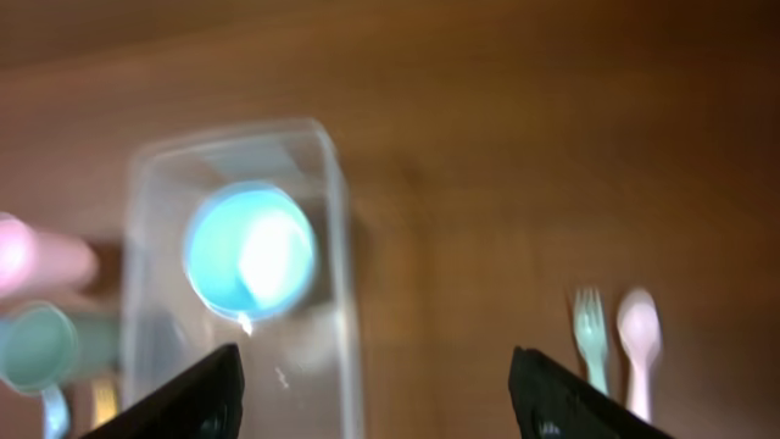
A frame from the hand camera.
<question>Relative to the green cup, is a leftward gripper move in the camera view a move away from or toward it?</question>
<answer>toward</answer>
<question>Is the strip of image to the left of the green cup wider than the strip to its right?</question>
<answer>no</answer>
